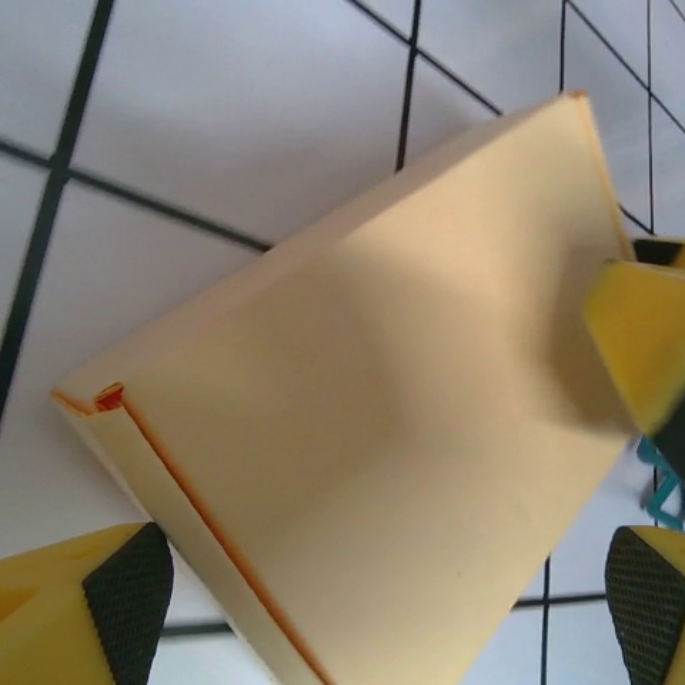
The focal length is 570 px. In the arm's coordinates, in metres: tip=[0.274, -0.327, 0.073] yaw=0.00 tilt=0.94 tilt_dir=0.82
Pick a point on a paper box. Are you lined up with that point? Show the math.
Paper box: pixel (386, 414)
Going straight down, the gripper lands at: (320, 537)
Gap right in the picture ~ 0.014 m
Gap up in the picture ~ 0.024 m
Picture right, in the arm's axes = (cos(yaw), sin(yaw)) = (cos(0.00), sin(0.00)) = (1.000, 0.000)
Picture up, in the arm's axes = (-sin(yaw), cos(yaw)) = (0.000, 1.000)
Move = gap right * picture right + gap up * picture up = 0.014 * (1.000, 0.000) + 0.024 * (0.000, 1.000) = (0.014, 0.024) m
New position = tip + move = (0.274, -0.327) + (0.014, 0.024) = (0.288, -0.303) m
Distance to move = sqrt(0.014**2 + 0.024**2) = 0.028 m
Lined up (within 0.02 m)? 0.028 >= 0.02, so no
